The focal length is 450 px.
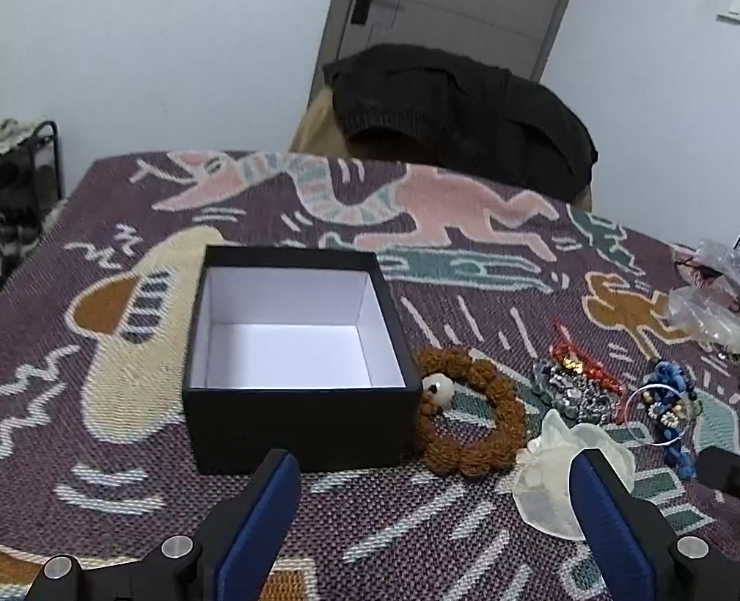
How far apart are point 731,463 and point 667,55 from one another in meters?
1.356

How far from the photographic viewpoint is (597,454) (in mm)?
100

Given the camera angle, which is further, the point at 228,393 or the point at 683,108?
the point at 683,108

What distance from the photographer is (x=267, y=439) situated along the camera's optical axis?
0.631ft

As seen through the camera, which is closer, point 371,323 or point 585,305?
point 371,323

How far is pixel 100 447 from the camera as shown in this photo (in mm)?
196

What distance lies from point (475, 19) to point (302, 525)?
178.7 centimetres

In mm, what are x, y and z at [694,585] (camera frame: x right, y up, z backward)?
(53, -48, -50)

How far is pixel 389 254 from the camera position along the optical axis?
0.404 m

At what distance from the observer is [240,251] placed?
0.876 feet

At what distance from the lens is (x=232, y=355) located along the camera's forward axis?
0.875ft

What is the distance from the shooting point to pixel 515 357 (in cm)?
31.9

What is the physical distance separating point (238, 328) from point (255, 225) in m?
0.149

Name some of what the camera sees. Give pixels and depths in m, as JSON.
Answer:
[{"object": "black box", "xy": [297, 359], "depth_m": 0.273}]

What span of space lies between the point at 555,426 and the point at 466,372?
67 mm

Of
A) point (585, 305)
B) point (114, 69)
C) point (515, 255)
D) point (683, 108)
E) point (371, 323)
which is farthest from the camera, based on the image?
point (114, 69)

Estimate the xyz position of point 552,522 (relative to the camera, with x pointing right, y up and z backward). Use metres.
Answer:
(0.095, -0.118, -0.205)

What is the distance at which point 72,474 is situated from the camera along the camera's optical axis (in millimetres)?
179
